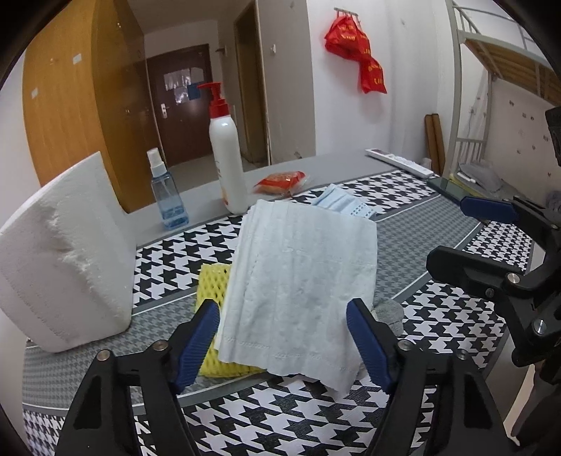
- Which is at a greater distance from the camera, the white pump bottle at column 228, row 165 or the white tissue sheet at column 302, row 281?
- The white pump bottle.
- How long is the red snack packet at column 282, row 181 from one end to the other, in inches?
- 3.3 in.
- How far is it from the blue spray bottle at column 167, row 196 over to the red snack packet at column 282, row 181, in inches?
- 7.4 in.
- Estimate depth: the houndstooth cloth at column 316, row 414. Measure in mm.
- 116 mm.
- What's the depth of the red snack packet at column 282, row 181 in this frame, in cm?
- 35.3 cm.
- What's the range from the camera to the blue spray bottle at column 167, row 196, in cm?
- 28.4 cm.
